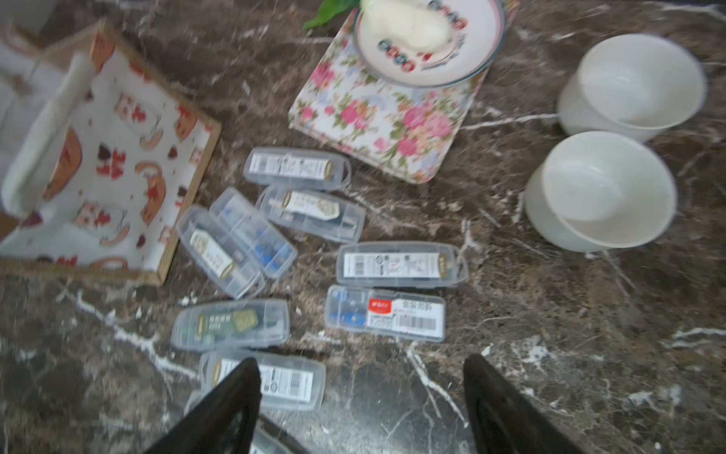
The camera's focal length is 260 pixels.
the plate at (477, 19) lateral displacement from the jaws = 0.151 metres to the right
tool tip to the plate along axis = 0.356 metres
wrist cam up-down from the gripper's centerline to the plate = 0.166 metres up
